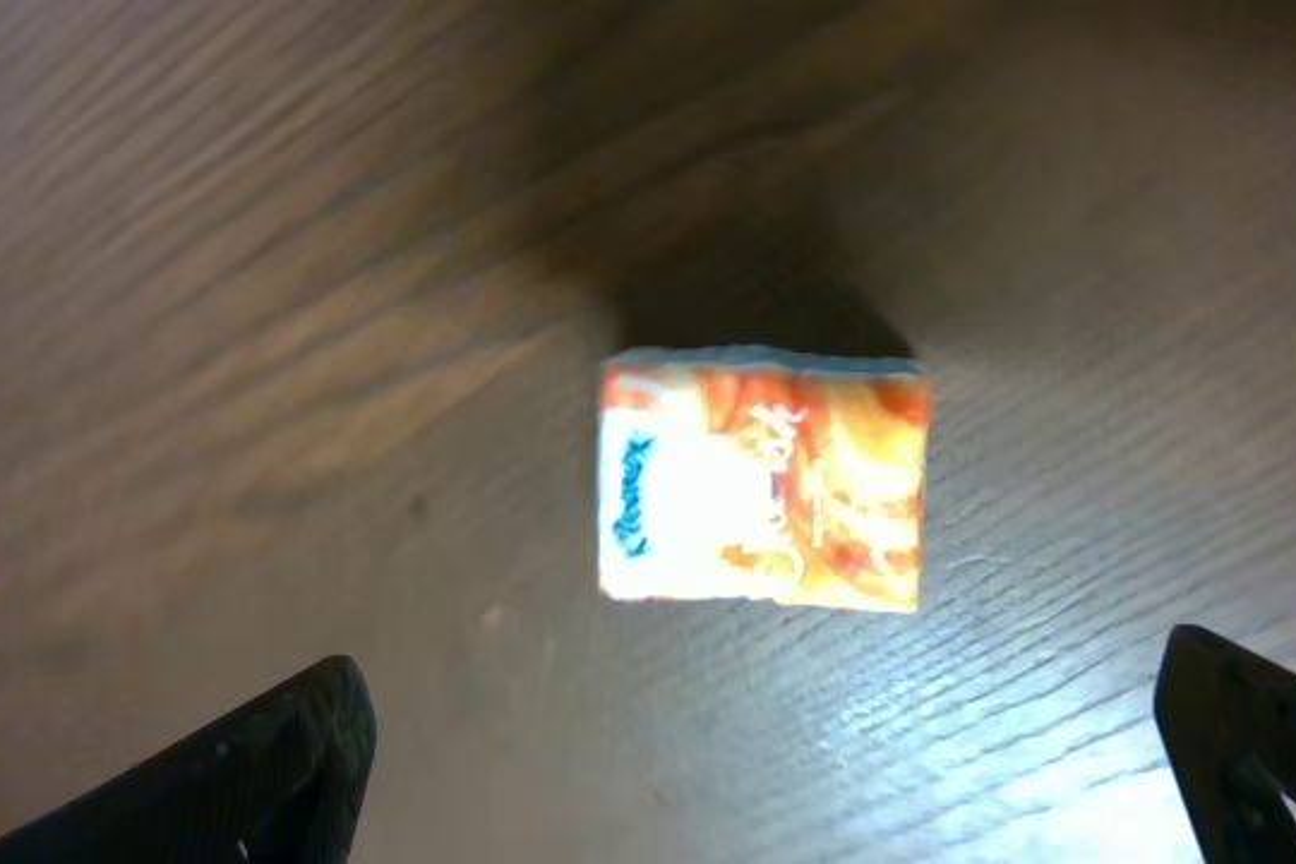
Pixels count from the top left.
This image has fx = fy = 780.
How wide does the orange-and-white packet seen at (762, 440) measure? ~68 mm
